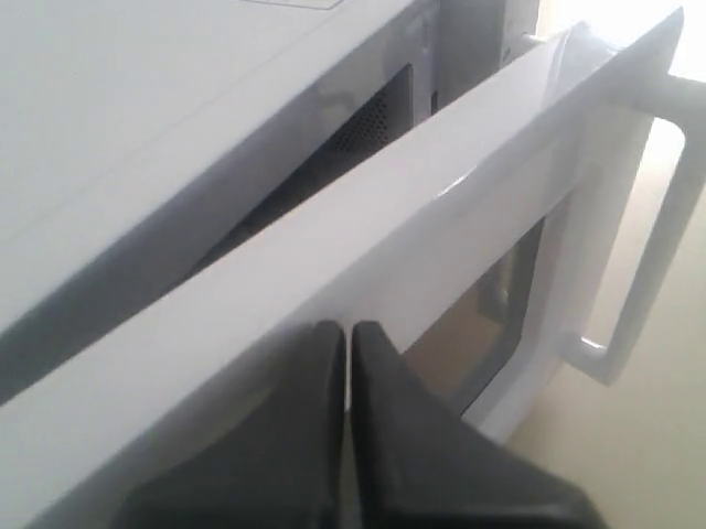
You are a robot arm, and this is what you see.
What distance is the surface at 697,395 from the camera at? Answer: It's roughly 0.352 m from the lens.
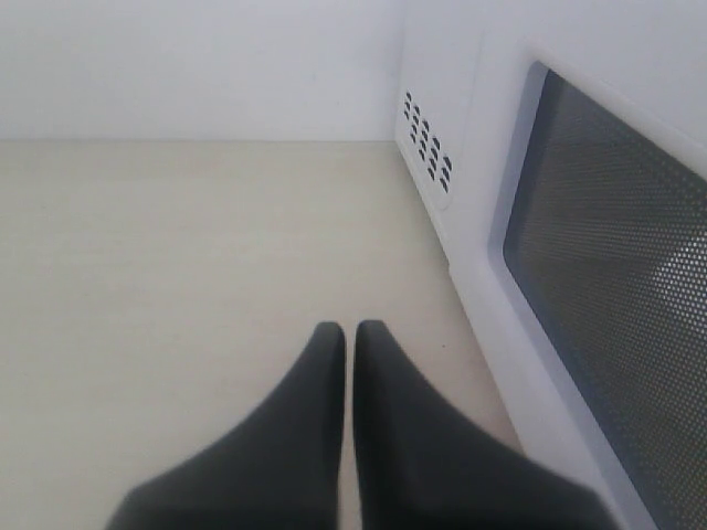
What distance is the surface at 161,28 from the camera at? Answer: It's roughly 0.539 m from the lens.
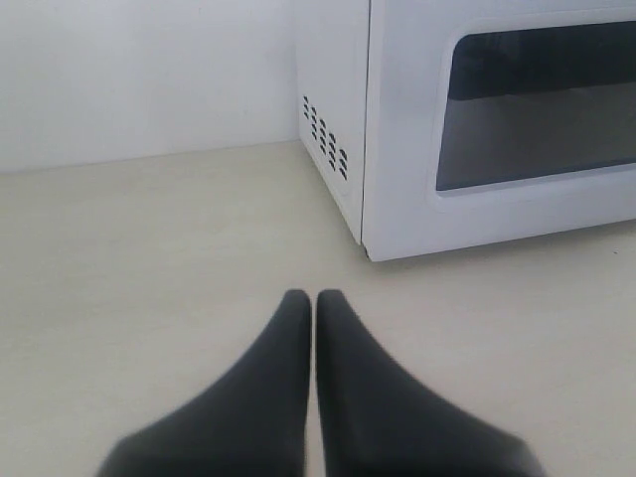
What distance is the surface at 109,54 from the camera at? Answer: It's roughly 0.534 m from the lens.
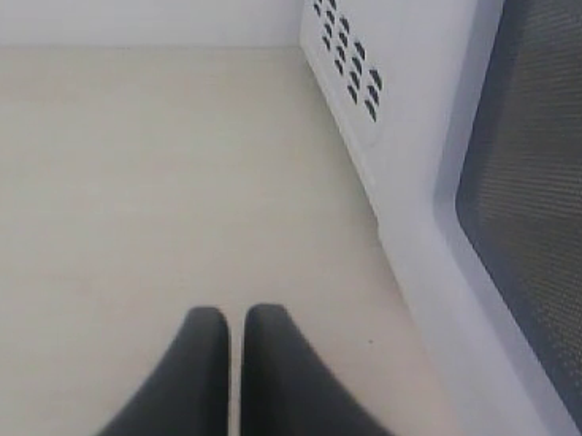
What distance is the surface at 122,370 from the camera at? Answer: It's roughly 0.334 m from the lens.
